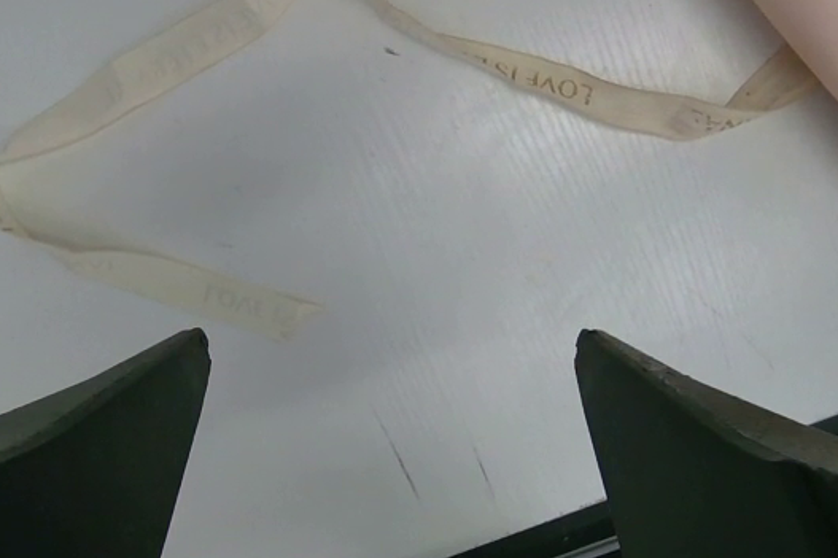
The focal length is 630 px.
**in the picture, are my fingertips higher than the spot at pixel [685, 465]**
Yes.

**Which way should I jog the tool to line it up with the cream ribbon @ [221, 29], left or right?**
I'd say left.

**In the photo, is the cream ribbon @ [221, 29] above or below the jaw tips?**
In the photo, the cream ribbon @ [221, 29] is above the jaw tips.

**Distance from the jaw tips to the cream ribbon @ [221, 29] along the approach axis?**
Approx. 20.5cm.

